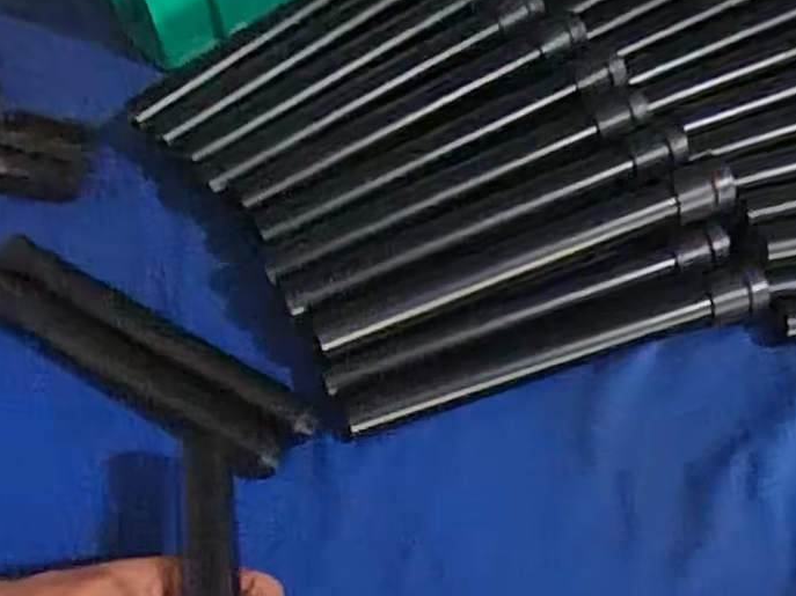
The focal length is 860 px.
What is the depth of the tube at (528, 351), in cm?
47.3
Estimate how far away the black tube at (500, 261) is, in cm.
47.6
